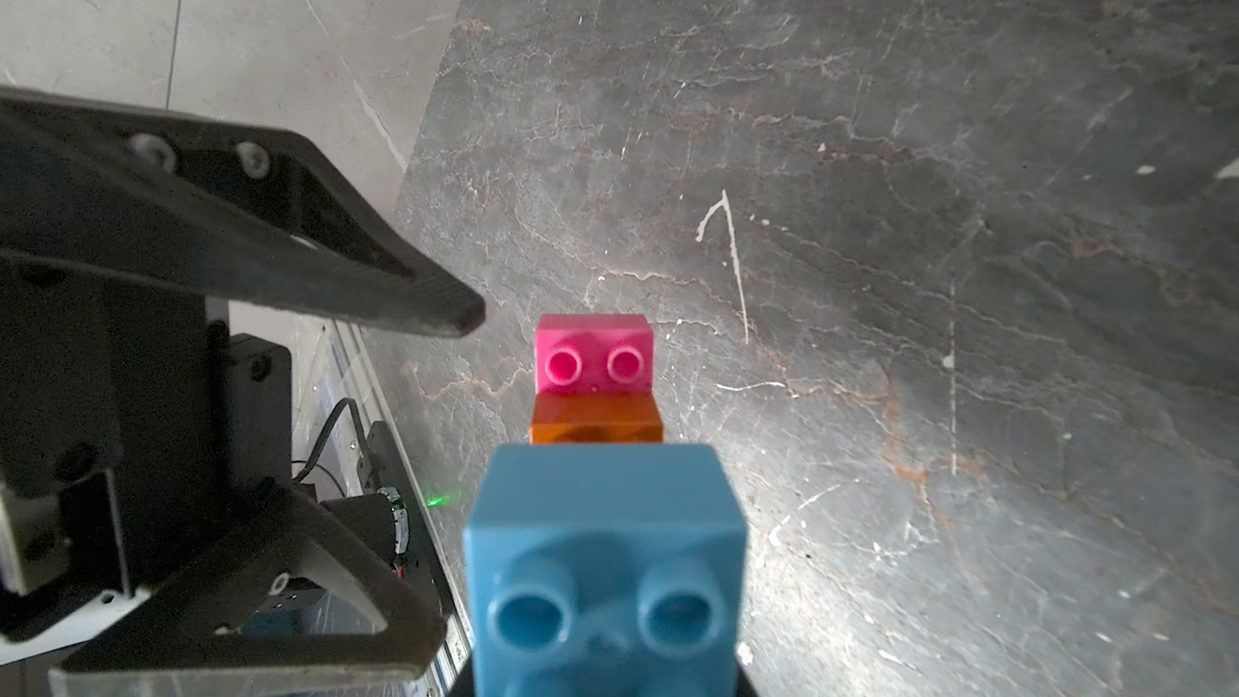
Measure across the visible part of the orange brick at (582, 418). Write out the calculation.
True span ~ 2.9 cm
Edge pixels: (531, 418), (660, 418)
Span in pixels = 660 - 531 = 129 px
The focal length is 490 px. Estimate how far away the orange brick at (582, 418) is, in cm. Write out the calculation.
Depth = focal length * true span / span in pixels = 490 * 2.9 / 129 = 11.0 cm
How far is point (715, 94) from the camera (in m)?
0.242
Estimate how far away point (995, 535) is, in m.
0.160
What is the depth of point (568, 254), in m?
0.314
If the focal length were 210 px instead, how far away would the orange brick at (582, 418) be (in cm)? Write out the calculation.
Depth = focal length * true span / span in pixels = 210 * 2.9 / 129 = 4.7 cm
